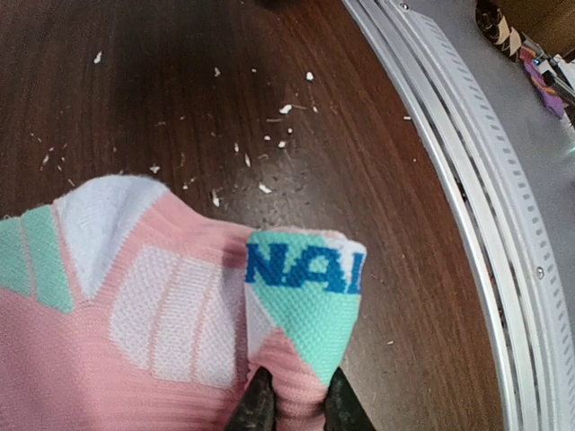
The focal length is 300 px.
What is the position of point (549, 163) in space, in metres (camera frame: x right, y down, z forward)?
(0.295, -0.070, 0.261)

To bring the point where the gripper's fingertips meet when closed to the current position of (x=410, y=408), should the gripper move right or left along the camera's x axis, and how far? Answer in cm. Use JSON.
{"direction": "right", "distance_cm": 5.2}

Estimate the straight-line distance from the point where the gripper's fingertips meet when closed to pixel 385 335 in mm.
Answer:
50

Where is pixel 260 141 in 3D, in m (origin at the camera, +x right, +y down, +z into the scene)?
(-0.016, -0.037, 0.132)

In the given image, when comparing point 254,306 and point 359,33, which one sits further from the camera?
point 359,33

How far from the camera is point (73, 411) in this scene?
65 millimetres

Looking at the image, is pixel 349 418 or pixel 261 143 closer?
pixel 349 418

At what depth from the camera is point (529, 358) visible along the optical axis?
15.7cm

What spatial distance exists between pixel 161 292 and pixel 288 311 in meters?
0.042

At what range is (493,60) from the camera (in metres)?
0.298

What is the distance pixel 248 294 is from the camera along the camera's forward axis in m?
0.086

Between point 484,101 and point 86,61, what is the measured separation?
0.311 metres

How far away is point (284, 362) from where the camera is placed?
78 millimetres

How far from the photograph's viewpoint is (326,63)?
167 millimetres

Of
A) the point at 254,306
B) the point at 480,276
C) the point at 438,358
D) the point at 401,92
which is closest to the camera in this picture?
the point at 254,306

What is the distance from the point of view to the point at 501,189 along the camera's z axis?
0.194 m

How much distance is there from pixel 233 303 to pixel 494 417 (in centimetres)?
17.5

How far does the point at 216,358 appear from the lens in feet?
0.301

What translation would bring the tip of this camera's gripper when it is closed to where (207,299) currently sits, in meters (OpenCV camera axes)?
(-0.030, -0.028, 0.002)

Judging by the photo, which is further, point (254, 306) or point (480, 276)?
point (480, 276)

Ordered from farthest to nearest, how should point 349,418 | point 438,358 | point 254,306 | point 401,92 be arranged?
point 401,92 > point 438,358 > point 254,306 > point 349,418

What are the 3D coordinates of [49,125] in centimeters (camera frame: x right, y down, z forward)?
(-10.8, -4.3, 9.7)

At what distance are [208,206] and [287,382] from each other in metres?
0.071

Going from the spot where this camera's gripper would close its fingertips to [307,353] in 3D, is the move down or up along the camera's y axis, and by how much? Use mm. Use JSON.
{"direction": "up", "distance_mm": 18}

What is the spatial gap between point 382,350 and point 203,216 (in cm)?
9.4

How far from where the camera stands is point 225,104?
0.132 metres

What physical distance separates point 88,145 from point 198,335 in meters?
0.089
